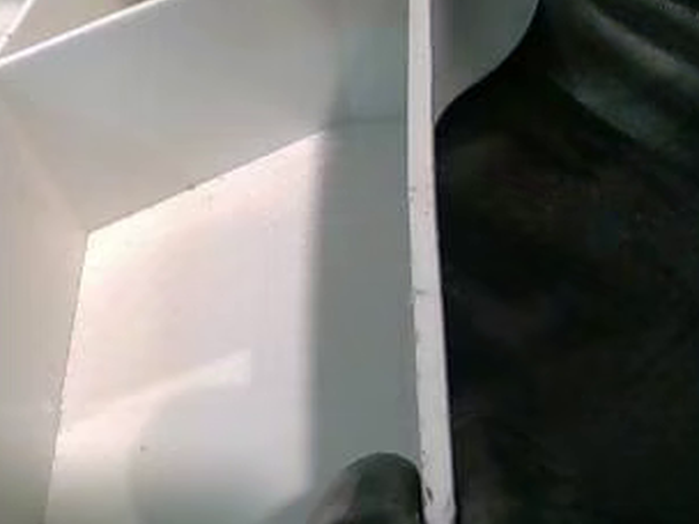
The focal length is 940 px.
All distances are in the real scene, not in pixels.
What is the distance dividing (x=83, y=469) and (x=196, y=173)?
0.063 meters

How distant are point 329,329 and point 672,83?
0.251 ft

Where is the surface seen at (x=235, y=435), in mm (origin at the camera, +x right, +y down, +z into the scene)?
(-18, 28, 148)

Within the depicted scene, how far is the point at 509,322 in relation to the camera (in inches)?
5.77

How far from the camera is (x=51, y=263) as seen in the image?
16.9cm

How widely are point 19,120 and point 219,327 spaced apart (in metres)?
0.050

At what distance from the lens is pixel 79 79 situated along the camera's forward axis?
0.165 meters

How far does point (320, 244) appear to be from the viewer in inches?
6.69

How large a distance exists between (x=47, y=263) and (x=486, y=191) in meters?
0.078

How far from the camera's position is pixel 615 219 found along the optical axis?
0.513ft

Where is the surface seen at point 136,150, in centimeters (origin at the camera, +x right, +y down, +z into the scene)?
(-4.0, -2.0, 17.6)

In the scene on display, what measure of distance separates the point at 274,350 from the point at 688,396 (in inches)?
2.59

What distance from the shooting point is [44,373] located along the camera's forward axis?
0.158 meters

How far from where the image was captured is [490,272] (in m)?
0.153

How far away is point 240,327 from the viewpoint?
0.532 feet

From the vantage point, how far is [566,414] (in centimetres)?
13.7

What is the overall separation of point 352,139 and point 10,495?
9.0 cm

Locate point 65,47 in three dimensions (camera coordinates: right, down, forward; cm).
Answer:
(-4.8, -3.6, 16.1)
